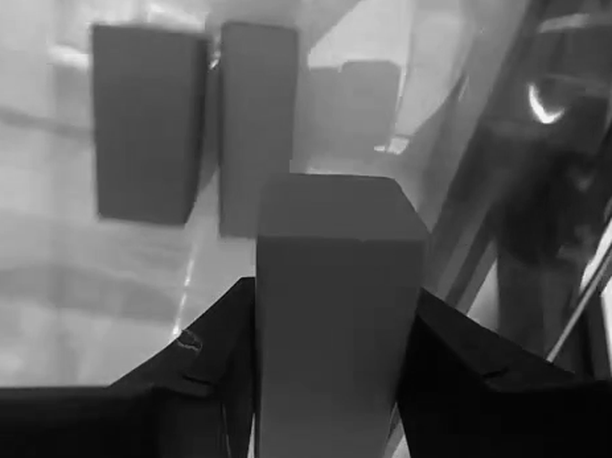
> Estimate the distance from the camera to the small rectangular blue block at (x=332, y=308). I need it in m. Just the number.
0.08
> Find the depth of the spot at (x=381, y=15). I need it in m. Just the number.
0.16
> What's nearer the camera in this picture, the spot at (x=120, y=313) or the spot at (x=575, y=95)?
spot at (x=575, y=95)
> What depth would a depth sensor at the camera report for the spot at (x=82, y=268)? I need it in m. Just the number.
0.20
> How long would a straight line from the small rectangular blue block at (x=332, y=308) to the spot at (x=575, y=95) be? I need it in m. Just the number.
0.14
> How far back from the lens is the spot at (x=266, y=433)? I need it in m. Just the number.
0.09
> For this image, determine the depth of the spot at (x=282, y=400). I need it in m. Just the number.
0.09
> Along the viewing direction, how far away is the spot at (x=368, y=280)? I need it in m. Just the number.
0.08
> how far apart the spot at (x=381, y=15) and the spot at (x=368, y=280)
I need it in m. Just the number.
0.12
